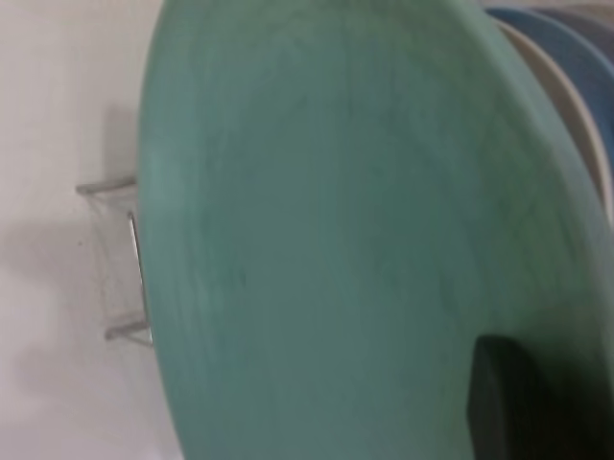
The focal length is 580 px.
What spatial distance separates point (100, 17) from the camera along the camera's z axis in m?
0.345

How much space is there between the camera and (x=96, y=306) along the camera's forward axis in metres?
0.346

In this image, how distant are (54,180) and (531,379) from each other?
29.8 cm

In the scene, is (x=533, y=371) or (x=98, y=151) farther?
(x=98, y=151)

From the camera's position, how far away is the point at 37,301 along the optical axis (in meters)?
0.331

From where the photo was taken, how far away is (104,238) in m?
0.347

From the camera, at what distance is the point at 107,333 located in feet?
1.145

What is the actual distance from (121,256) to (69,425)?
0.334 feet

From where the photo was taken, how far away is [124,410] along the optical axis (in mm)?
354

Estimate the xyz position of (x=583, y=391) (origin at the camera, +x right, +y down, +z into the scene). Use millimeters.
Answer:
(51, 28, 106)

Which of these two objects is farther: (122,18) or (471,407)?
(122,18)

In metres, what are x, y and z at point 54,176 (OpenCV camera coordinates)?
(-0.141, -0.033, 0.334)

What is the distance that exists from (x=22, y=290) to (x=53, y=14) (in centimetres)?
15.7

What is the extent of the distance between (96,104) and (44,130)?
0.033 meters

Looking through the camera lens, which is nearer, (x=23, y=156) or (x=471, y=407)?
(x=471, y=407)

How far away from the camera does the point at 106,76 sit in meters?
0.347

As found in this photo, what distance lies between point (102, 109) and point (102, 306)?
0.381ft

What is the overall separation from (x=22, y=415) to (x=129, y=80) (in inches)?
7.95

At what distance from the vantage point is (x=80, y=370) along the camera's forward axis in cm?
34.2

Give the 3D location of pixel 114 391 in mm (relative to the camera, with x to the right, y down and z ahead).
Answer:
(-112, 94, 351)

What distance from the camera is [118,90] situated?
1.147 feet
